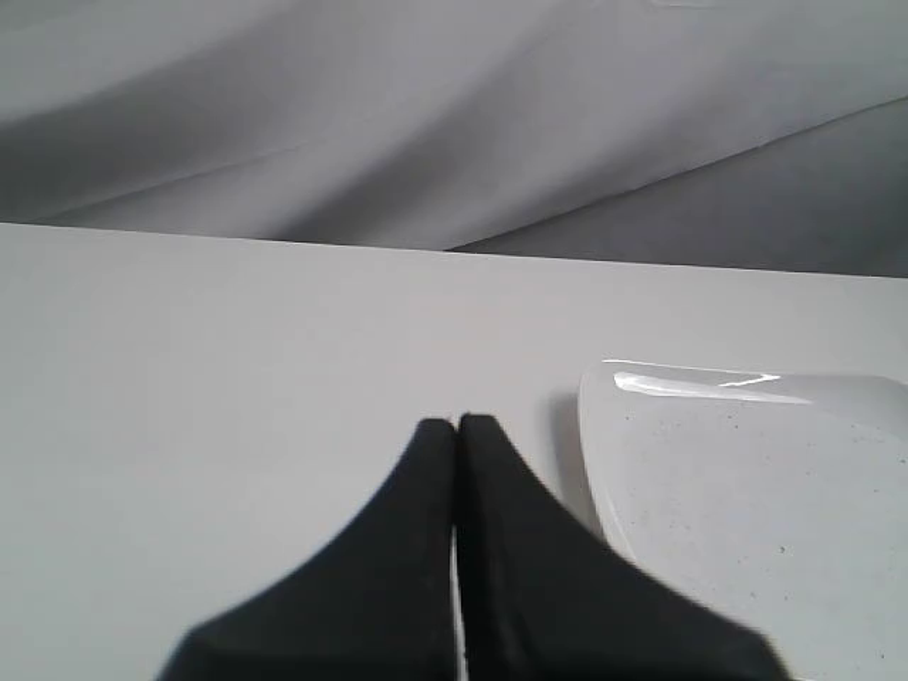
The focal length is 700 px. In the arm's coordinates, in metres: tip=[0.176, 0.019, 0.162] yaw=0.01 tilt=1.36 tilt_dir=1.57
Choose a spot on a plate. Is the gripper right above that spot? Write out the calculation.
Plate: pixel (752, 512)
Spot straight below the gripper: below the picture
Offset right in the picture ≈ 0.176 m
Offset up in the picture ≈ 0.183 m
Picture right, in the arm's axes = (cos(yaw), sin(yaw)) = (cos(0.01), sin(0.01)) = (1.000, 0.010)
Picture up, in the arm's axes = (-sin(yaw), cos(yaw)) = (-0.010, 1.000)
Move = offset right * picture right + offset up * picture up = 0.176 * (1.000, 0.010) + 0.183 * (-0.010, 1.000) = (0.174, 0.185) m
Target = tip + move = (0.176, 0.019) + (0.174, 0.185) = (0.350, 0.204) m
Length of the move = sqrt(0.174^2 + 0.185^2) = 0.254 m
Lined up (within 0.02 m)? 0.254 >= 0.02, so no
